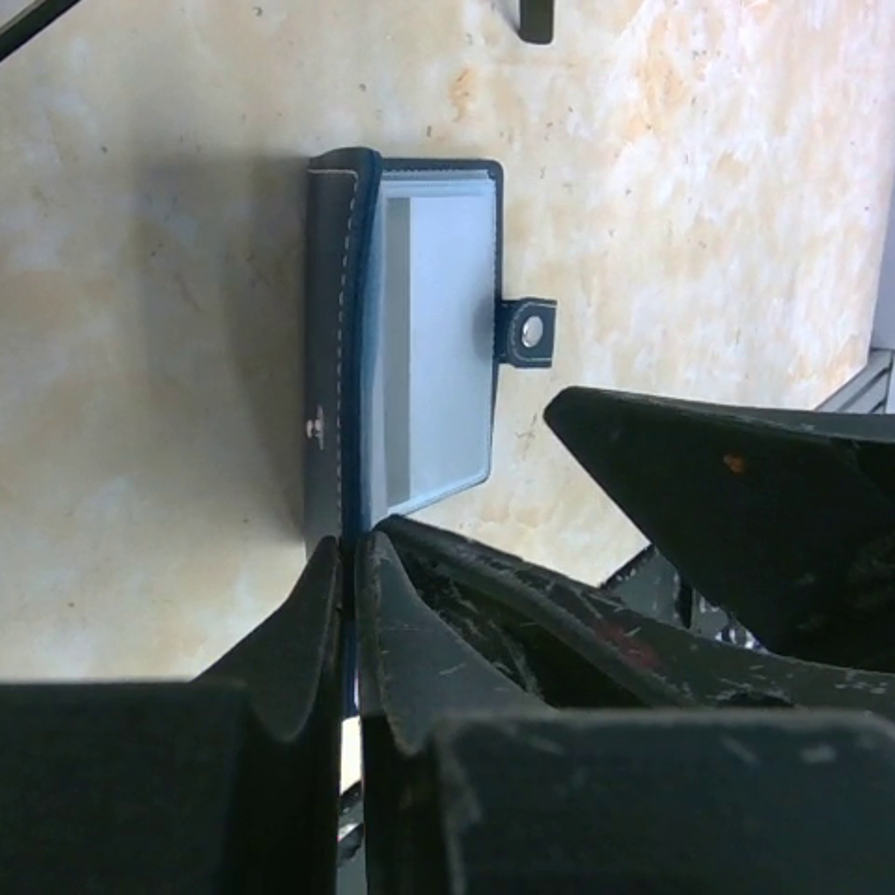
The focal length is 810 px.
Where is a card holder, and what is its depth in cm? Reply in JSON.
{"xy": [411, 321], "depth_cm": 22.1}
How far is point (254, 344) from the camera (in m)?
0.199
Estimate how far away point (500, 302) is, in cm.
25.2
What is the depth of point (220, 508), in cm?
20.2
